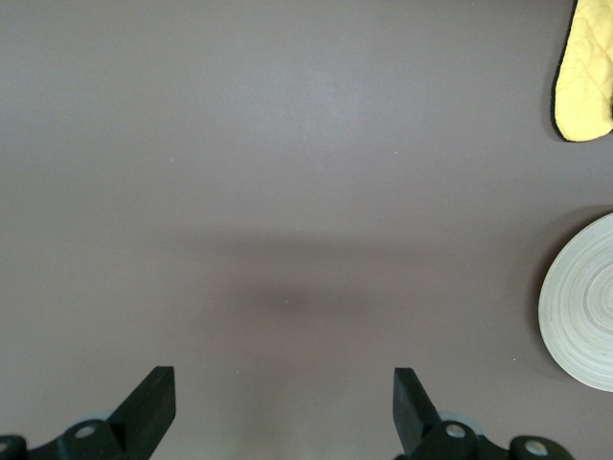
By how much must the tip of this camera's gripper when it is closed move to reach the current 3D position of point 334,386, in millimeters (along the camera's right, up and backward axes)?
(53, -194, -457)

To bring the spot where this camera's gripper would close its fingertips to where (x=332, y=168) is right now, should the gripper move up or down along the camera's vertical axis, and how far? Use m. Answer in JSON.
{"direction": "up", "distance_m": 0.161}

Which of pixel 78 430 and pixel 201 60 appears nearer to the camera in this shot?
pixel 78 430

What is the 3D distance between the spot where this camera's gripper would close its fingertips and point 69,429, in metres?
0.08

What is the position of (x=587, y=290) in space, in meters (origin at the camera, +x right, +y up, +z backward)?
(0.421, -0.086, -0.556)

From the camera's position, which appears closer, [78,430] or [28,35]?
[78,430]

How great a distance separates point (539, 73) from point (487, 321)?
380 millimetres

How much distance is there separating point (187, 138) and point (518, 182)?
0.50m

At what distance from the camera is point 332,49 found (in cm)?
52.4

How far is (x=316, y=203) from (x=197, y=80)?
249 millimetres

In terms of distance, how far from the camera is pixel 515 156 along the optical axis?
0.55 m

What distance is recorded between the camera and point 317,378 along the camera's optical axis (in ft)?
2.03

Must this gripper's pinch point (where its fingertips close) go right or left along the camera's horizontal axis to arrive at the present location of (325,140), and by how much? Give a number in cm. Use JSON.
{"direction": "right", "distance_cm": 3.3}

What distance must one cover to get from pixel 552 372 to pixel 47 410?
86.7cm

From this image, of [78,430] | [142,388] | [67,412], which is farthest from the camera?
[67,412]

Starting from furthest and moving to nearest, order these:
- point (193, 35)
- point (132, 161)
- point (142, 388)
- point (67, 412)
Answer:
point (67, 412), point (132, 161), point (193, 35), point (142, 388)

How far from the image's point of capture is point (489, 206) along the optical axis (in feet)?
1.84

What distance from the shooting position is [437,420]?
0.376ft

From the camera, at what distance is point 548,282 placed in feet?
1.80

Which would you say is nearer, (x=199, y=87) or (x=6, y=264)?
(x=199, y=87)

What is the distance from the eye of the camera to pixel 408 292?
0.59 m

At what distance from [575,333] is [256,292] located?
0.50 metres

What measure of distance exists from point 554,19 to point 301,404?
69.6 centimetres

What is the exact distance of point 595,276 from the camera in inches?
21.71

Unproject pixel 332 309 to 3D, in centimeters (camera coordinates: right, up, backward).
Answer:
(3.7, -12.0, -59.6)

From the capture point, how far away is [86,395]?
0.64 meters

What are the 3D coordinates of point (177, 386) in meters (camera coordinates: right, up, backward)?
(-0.225, -0.260, -0.630)
